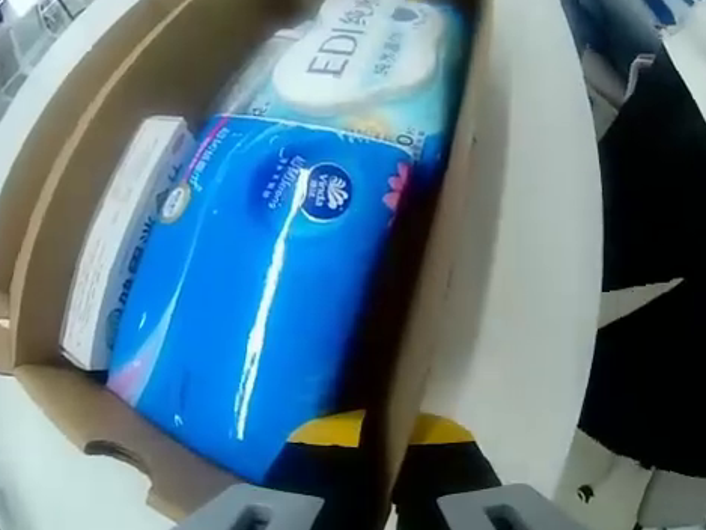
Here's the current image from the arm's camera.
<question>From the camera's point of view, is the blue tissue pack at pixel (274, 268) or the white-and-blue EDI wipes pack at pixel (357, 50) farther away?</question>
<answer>white-and-blue EDI wipes pack</answer>
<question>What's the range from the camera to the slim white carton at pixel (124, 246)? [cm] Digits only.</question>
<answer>10.7</answer>
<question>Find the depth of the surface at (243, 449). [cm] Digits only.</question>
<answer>8.9</answer>
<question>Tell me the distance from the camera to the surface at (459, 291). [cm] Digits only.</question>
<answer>15.5</answer>
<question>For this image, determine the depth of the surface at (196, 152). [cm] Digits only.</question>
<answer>11.8</answer>
